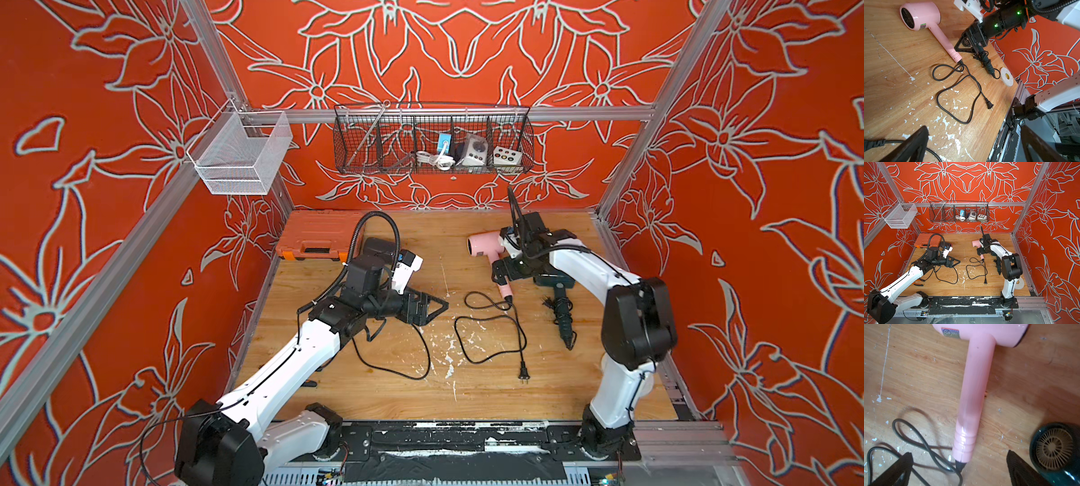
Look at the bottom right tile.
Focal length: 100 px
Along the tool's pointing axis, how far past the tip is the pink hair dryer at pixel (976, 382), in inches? 2.5
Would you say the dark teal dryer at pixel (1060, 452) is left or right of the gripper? right
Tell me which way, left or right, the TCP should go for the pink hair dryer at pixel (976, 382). right
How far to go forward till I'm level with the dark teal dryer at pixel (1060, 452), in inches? 0.6
